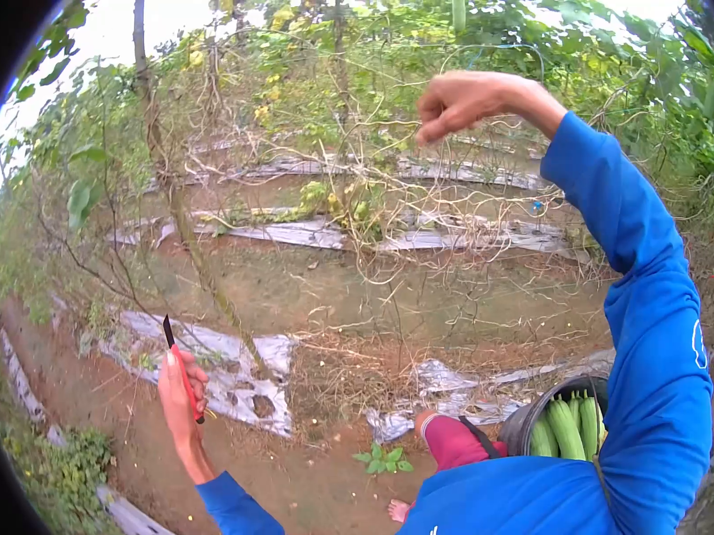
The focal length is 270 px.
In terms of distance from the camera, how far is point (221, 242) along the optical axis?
2.317m

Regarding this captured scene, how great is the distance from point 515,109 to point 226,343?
172.3 cm

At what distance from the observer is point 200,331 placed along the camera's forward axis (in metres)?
1.647

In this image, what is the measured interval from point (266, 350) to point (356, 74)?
183.6 centimetres

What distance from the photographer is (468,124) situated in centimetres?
24.2

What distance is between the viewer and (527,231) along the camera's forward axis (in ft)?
7.611

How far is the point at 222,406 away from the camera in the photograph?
1.256 m

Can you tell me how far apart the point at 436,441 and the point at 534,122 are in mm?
743

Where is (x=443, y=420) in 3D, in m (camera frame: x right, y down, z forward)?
(0.242, 0.445, 0.675)

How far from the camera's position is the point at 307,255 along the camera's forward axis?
223.0 centimetres

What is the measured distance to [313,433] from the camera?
1208 mm

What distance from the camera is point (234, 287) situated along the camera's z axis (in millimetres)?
2053

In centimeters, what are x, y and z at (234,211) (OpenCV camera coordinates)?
(-113.9, -52.3, 232.0)

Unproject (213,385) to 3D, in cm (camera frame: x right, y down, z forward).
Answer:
(-83.5, 65.0, 129.6)

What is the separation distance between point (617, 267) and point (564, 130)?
0.157 meters

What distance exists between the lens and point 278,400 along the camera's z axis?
51.11 inches

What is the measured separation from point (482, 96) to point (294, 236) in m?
2.237
